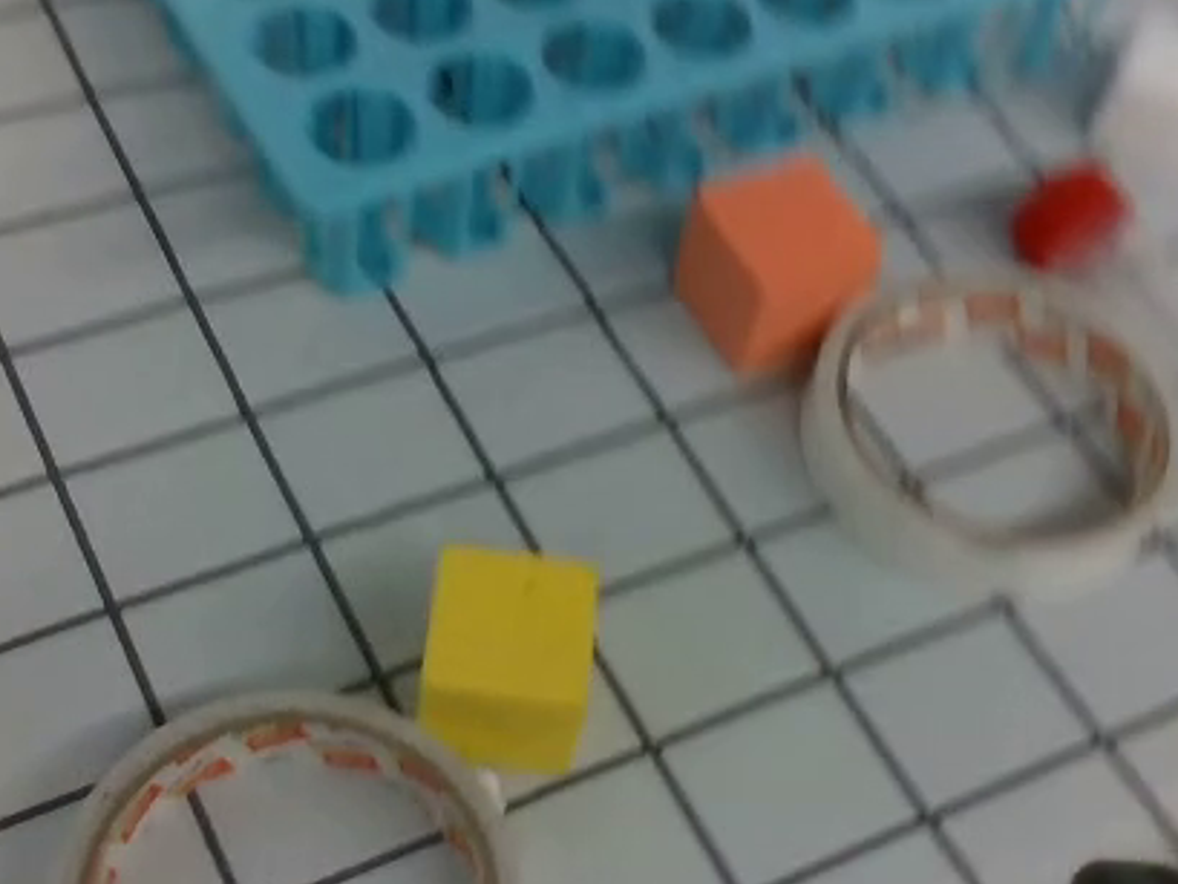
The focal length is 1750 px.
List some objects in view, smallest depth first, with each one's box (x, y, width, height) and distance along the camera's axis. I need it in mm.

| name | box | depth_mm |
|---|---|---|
| yellow cube | [418, 547, 181, 228] | 351 |
| orange cube | [674, 155, 207, 219] | 425 |
| white tape ring | [801, 279, 374, 317] | 427 |
| red cap | [1011, 164, 118, 107] | 474 |

